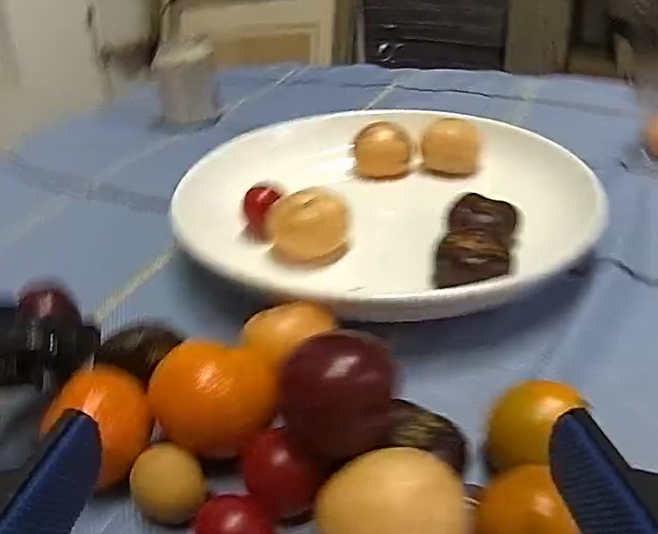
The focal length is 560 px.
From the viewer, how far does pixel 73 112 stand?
58.24 inches

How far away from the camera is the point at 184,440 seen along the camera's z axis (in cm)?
18.7

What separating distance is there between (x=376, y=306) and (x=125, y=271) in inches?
7.06

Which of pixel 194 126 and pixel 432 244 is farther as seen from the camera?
pixel 194 126

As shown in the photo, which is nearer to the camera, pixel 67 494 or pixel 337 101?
pixel 67 494

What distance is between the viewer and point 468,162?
38.0 centimetres

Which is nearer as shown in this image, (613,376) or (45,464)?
(45,464)

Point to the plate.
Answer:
(567, 227)

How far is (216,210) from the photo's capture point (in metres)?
0.345

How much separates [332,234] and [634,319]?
0.166m

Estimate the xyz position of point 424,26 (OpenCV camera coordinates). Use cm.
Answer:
(25.3, -63.6, 136.6)

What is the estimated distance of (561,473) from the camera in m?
0.104

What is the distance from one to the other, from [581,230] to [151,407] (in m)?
0.228

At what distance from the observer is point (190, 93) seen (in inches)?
21.36

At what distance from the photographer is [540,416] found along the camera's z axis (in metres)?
0.171

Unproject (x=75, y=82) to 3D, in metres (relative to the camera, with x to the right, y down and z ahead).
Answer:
(-0.744, -0.541, 1.453)

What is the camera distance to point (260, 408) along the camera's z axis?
0.192 metres

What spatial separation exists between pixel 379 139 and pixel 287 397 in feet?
0.821
